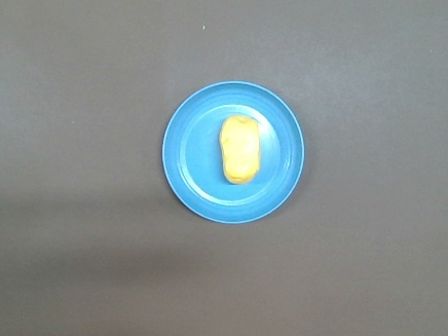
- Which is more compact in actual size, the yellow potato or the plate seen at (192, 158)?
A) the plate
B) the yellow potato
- B
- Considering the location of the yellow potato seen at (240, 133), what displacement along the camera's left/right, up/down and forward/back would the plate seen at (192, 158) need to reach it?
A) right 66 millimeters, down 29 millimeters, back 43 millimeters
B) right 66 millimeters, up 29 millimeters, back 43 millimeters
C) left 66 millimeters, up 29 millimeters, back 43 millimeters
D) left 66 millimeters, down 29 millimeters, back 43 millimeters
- B
